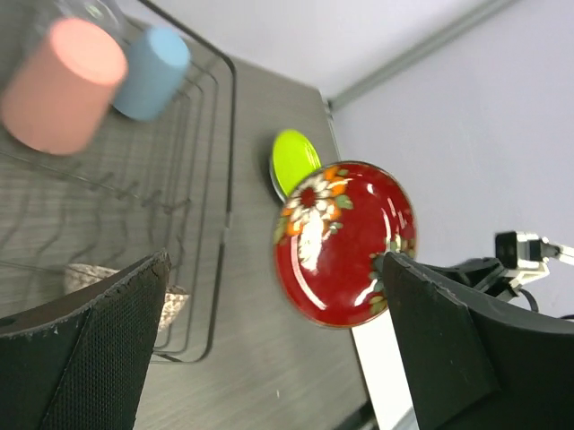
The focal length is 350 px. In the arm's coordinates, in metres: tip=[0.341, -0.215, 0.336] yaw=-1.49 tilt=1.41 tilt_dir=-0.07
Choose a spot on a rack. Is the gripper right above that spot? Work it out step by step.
Rack: pixel (148, 188)
Going straight down, the gripper lands at: (61, 339)
Gap right in the picture ≈ 0.053 m
Gap up in the picture ≈ 0.198 m
Picture right, in the arm's axes = (cos(yaw), sin(yaw)) = (cos(-1.49), sin(-1.49)) = (0.081, -0.997)
Picture up, in the arm's axes = (-sin(yaw), cos(yaw)) = (0.997, 0.081)
Move = gap right · picture right + gap up · picture up = 0.053 · (0.081, -0.997) + 0.198 · (0.997, 0.081) = (0.202, -0.037) m
Goal = tip + move = (0.341, -0.215) + (0.202, -0.037) = (0.543, -0.252) m
Length of the move = √(0.202² + (-0.037)²) = 0.205 m
Lined up (within 0.02 m)? 0.205 ≥ 0.02, so no
